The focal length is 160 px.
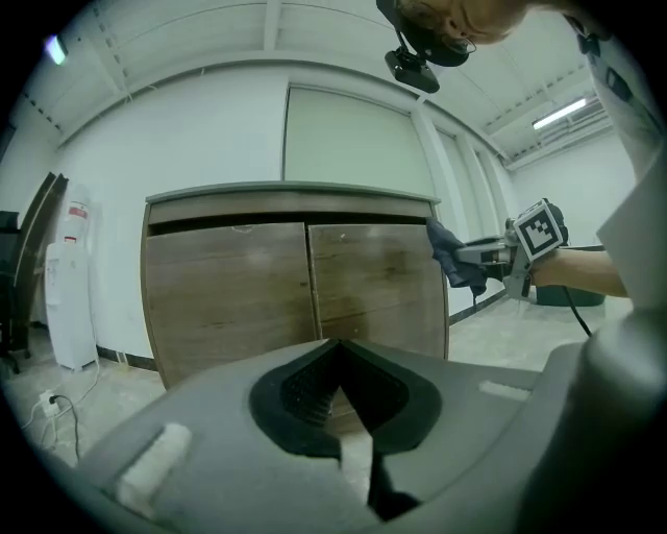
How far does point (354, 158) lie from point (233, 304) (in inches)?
54.70

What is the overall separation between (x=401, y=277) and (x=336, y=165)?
1.14 m

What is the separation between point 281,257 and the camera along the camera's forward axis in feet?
0.97

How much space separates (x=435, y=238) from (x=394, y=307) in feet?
0.59

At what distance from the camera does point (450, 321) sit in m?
1.08

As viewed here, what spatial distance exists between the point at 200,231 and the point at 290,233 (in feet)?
0.60

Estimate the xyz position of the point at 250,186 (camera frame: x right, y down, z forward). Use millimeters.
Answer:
(-168, -154, 273)

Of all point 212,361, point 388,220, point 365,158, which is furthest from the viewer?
point 365,158

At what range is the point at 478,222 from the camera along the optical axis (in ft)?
5.34

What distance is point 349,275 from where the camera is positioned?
0.33 metres

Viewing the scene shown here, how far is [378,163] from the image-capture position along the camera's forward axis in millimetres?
1244

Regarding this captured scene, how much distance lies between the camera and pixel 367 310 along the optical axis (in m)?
0.33

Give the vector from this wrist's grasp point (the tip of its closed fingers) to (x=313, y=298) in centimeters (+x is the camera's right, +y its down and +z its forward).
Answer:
(-5.1, 1.7, 19.5)

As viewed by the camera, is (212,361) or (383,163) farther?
(383,163)

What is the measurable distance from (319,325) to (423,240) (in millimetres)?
345

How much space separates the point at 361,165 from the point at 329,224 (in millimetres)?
1172

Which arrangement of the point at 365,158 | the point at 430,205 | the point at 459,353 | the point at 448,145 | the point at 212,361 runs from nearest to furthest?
the point at 212,361
the point at 430,205
the point at 459,353
the point at 365,158
the point at 448,145

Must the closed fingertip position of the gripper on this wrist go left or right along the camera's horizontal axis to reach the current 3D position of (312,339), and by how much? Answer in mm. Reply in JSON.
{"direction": "left", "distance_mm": 53}

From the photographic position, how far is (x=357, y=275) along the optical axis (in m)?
0.33

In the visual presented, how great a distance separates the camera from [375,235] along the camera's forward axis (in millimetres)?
353

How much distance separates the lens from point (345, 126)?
1.18m

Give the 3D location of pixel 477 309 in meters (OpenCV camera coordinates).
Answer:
(1.410, 0.453, 1.200)

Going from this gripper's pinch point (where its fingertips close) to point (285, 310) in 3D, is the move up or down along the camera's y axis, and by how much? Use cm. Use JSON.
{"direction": "down", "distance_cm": 3.7}

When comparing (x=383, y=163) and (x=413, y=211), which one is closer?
(x=413, y=211)

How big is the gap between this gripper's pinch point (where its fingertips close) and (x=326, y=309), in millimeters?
204

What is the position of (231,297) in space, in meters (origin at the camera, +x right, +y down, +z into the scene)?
(-0.193, 0.065, 0.261)

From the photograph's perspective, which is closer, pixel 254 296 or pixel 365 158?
pixel 254 296
